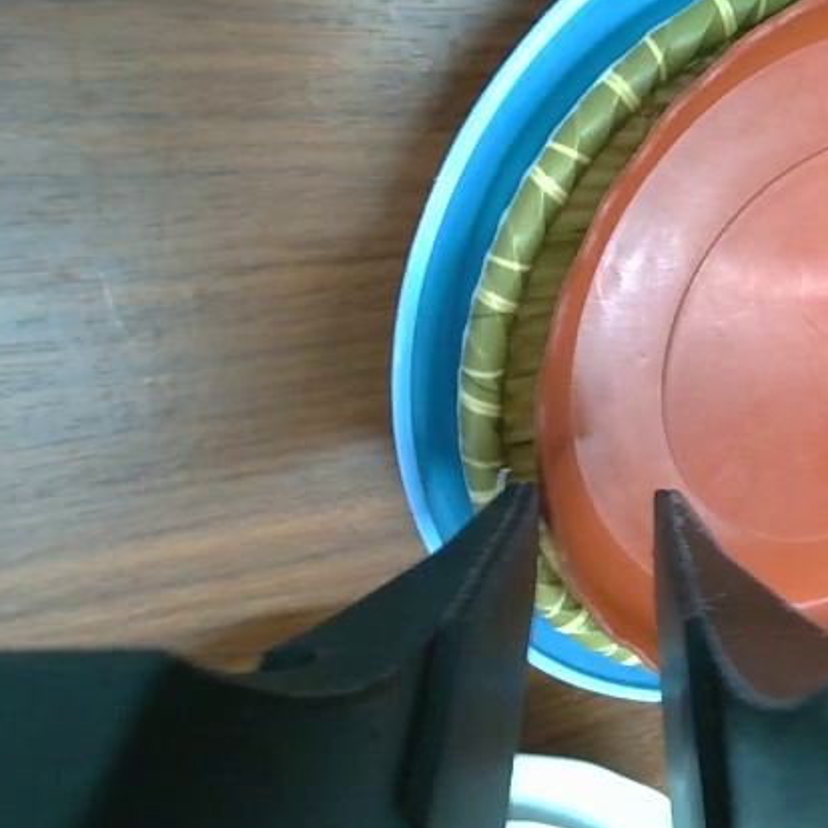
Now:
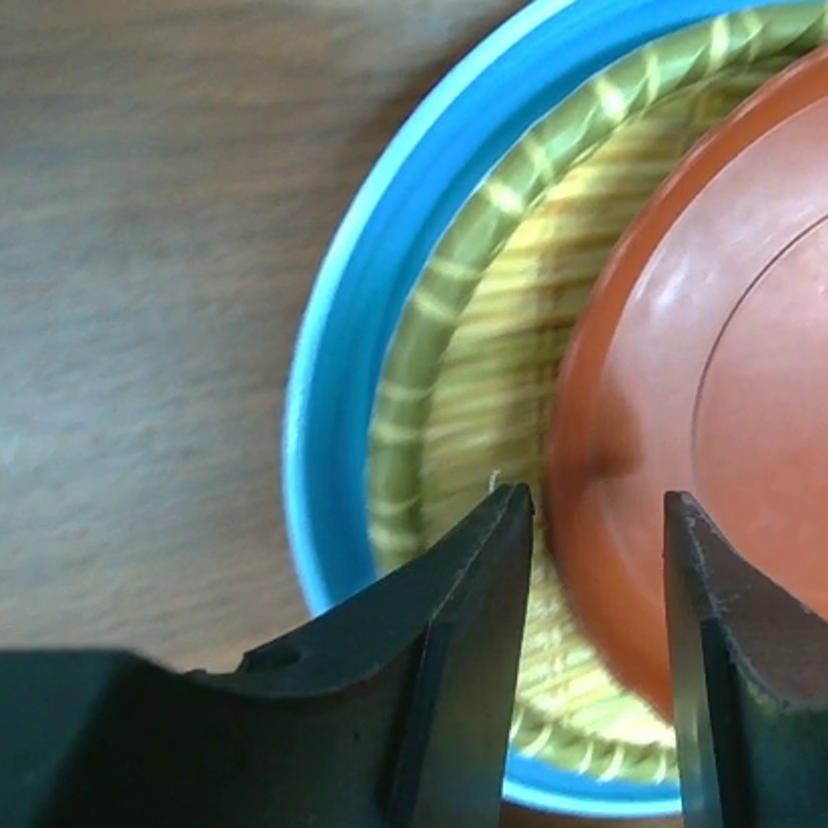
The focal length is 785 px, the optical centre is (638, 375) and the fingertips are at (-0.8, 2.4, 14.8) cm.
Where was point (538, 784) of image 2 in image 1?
[567, 664]
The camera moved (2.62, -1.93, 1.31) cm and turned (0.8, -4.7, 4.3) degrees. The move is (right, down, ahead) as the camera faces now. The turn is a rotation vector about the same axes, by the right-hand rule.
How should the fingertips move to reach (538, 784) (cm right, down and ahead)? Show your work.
Match in image 1: (567, 664)
Lens distortion: small
Without the rotation = (567, 664) rotated by (-0.8, 4.7, -4.3) degrees = (654, 678)
Parallax in x = 654 - 538 = 116 px
Pixels from centre = 654 - 638 = 16 px
Depth = (focal length · move right - pixels from centre · move ahead) / parallax = (785 · 2.62 - 16 · 1.31) / 116 = (2056.7 - 20.96) / 116 = 2035.74 / 116 = 17.5 cm
Right of the camera = (x - centre x) · depth / focal length = (538 - 638) · 17.5 / 785 = -2.2 cm
Down from the camera = (y - centre y) · depth / focal length = (784 - 375) · 17.5 / 785 = 9.1 cm
From the fingertips = (right, down, depth) - fingertips = (-2.2, 9.1, 17.5) - (-0.8, 2.4, 14.8) = (-1.4, 6.7, 2.7) cm
Between the fingers? no
